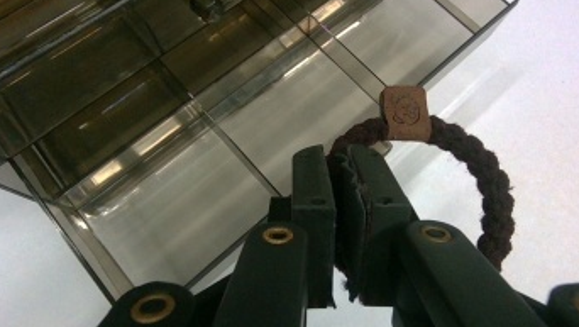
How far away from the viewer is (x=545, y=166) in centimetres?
20.4

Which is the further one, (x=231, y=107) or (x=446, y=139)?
(x=231, y=107)

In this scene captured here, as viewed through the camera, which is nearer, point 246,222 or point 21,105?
point 21,105

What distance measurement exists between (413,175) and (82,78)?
0.548 feet

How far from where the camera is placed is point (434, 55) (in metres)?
0.234

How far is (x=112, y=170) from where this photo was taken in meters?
0.195

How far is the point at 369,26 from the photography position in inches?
9.61

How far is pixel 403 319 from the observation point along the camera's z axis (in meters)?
0.075

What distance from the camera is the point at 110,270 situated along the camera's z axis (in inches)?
7.74

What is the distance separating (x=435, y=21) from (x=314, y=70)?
9.1 centimetres

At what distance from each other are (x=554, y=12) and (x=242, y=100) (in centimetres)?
21.8

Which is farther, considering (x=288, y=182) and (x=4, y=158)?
(x=288, y=182)

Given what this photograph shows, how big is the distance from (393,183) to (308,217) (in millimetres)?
23

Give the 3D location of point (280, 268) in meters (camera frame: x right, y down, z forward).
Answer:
(-0.002, 0.018, 0.063)

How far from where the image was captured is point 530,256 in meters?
0.188

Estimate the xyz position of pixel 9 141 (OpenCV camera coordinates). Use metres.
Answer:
(-0.103, -0.008, 0.137)

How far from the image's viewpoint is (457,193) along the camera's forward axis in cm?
20.1

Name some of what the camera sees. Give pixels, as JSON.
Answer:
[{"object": "dark brown braided hair tie", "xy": [483, 182]}]
